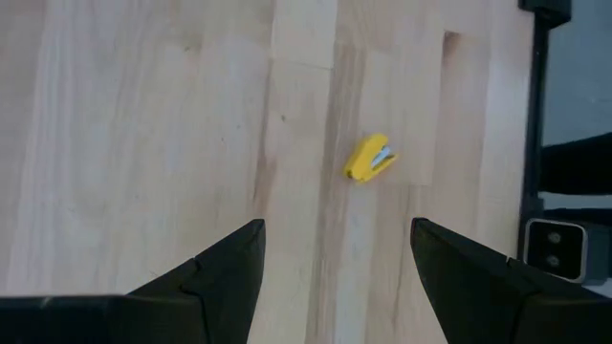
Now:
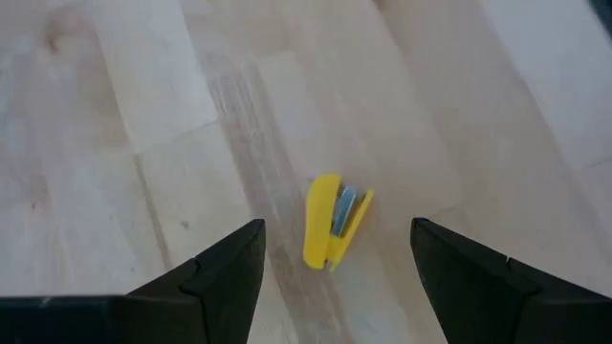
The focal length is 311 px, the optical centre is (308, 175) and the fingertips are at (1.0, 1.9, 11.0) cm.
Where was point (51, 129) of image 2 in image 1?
[219, 4]
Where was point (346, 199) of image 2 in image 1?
[384, 152]
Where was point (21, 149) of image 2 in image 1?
[191, 4]
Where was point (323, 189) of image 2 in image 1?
[377, 141]
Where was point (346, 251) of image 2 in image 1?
[371, 179]
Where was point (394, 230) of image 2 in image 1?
[396, 183]
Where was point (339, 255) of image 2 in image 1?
[367, 178]
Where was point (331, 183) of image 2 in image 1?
[381, 140]
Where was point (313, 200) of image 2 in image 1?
[369, 143]
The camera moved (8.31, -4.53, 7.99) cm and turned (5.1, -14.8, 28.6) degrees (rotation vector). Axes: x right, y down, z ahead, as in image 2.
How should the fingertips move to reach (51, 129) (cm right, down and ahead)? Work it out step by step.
Same point in image 1: (219, 4)
Lens distortion: small
With the camera's turn undone = (219, 4) rotated by (-5.1, 14.8, -28.6) degrees = (244, 85)
Disparity in x = 244 - 51 = 193 px
Pixels from centre = 244 - 308 = -64 px
Depth = (focal length * move right - pixels from centre * move ahead) / disparity = (311 * 8.31 - (-64) * 7.99) / 193 = (2584.41 - (-511.36)) / 193 = 3095.77 / 193 = 16.0 cm
Right of the camera ≈ -13.4 cm
Down from the camera ≈ -2.4 cm
Offset = (right, down, depth) - fingertips = (-13.4, -2.4, 16.0) - (1.0, 1.9, 11.0) = (-14.4, -4.3, 5.0) cm
Would the fingertips close on that exact spot? no
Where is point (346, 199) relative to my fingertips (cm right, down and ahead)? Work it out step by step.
Same point in image 1: (384, 152)
Lens distortion: small
With the camera's turn undone = (384, 152) rotated by (-5.1, 14.8, -28.6) degrees = (456, 120)
Disparity in x = 456 - 346 = 110 px
Pixels from centre = 456 - 308 = 148 px
Depth = (focal length * move right - pixels from centre * move ahead) / disparity = (311 * 8.31 - 148 * 7.99) / 110 = (2584.41 - 1182.52) / 110 = 1401.89 / 110 = 12.7 cm
Right of the camera = (x - centre x) * depth / focal length = (346 - 308) * 12.7 / 311 = 1.6 cm
Down from the camera = (y - centre y) * depth / focal length = (199 - 175) * 12.7 / 311 = 1.0 cm
Offset = (right, down, depth) - fingertips = (1.6, 1.0, 12.7) - (1.0, 1.9, 11.0) = (0.6, -0.9, 1.7) cm
Would the fingertips close on that exact spot? no
